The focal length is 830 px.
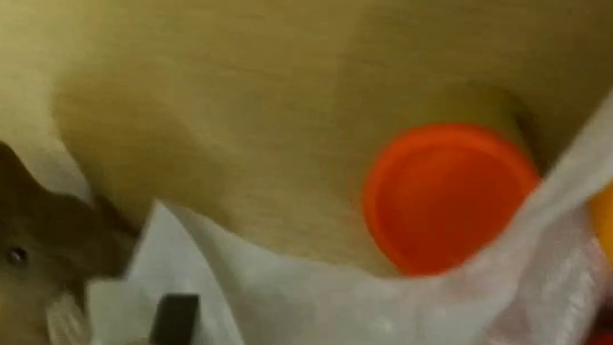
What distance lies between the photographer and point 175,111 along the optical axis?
1.056 ft

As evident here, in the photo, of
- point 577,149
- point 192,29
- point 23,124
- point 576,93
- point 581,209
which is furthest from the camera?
point 23,124

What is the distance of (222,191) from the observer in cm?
33.2

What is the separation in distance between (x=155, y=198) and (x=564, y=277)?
16.8cm

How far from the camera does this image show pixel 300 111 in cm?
30.5

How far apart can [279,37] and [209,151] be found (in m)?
0.058

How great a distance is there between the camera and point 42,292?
312 millimetres

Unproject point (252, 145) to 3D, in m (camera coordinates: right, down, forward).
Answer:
(-0.021, -0.010, 0.318)

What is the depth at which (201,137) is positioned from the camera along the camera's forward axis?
32.3 cm

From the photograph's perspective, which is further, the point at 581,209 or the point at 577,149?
the point at 581,209

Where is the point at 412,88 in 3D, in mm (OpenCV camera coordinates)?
(36, -28, 287)

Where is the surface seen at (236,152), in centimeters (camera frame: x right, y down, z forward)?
(-2.7, -0.8, 32.1)

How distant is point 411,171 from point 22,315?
0.566ft

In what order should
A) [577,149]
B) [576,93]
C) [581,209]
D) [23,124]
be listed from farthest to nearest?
[23,124] > [576,93] > [581,209] > [577,149]

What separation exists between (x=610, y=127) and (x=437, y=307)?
0.081 meters

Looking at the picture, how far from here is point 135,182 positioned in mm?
344

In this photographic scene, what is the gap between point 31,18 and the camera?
323mm

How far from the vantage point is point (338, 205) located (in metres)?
0.318

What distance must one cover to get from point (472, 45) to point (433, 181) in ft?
0.182

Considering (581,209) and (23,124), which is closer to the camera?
(581,209)

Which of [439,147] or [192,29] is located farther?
[192,29]

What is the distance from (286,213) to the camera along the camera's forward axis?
1.073 ft

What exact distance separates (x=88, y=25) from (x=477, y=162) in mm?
164
